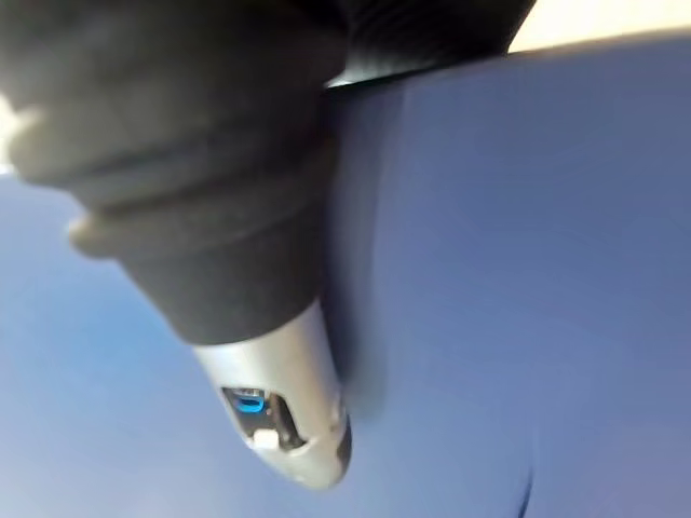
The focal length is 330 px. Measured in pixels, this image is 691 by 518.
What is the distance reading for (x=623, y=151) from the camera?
0.073 m

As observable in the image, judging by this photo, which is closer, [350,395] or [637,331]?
[637,331]

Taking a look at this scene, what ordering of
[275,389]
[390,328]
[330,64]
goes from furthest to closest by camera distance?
[390,328]
[275,389]
[330,64]

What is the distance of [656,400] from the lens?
0.307 feet

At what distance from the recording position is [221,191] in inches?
2.41

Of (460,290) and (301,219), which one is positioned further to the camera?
(460,290)

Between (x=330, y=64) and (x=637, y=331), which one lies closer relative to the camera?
(x=330, y=64)

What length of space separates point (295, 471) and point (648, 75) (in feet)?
0.446

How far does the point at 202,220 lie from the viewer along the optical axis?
65mm

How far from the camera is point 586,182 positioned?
7.4cm

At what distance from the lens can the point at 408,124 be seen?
8.0 cm

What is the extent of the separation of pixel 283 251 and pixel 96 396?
103 mm

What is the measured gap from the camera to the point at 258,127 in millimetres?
56

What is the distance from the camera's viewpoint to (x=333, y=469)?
107mm

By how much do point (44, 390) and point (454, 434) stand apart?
150mm

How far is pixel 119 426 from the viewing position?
123mm

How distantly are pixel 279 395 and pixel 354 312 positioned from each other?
3.4 cm

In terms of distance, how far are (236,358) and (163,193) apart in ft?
0.129

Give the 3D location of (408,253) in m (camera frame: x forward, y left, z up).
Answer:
(0.093, -0.021, 0.005)

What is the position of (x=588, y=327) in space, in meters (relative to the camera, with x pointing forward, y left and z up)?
(0.091, -0.071, -0.016)

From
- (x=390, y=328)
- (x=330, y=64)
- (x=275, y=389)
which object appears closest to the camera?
(x=330, y=64)

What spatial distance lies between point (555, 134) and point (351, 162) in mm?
47

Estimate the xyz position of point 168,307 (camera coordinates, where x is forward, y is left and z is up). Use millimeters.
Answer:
(71, 36, -8)
